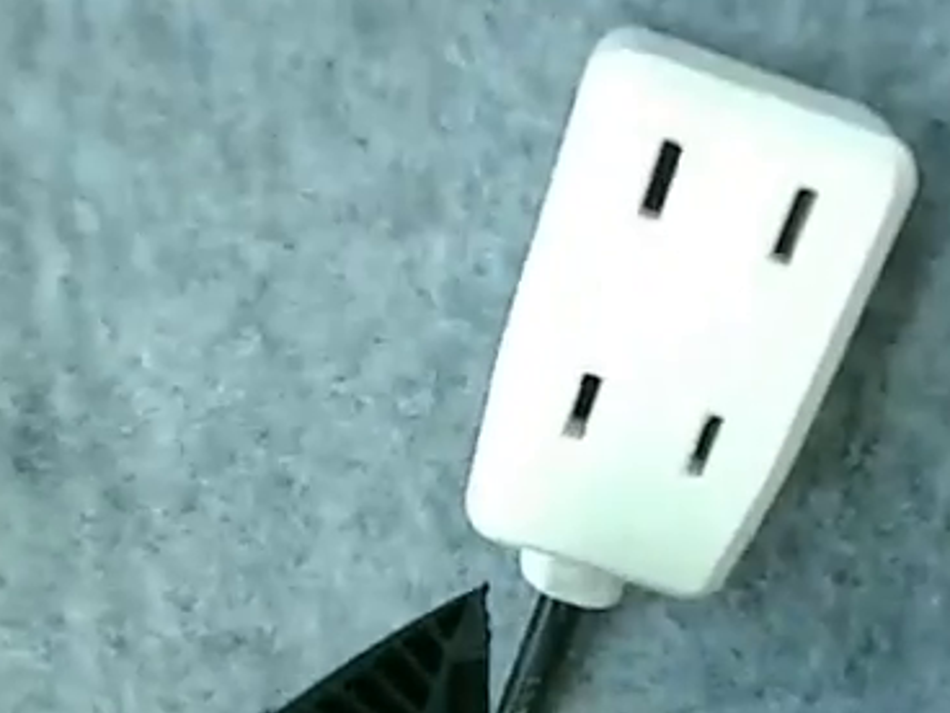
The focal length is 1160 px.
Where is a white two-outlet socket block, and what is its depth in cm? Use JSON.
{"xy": [690, 313], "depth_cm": 11.0}
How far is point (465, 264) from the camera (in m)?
0.124
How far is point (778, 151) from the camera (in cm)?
10.4
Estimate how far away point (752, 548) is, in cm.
13.5
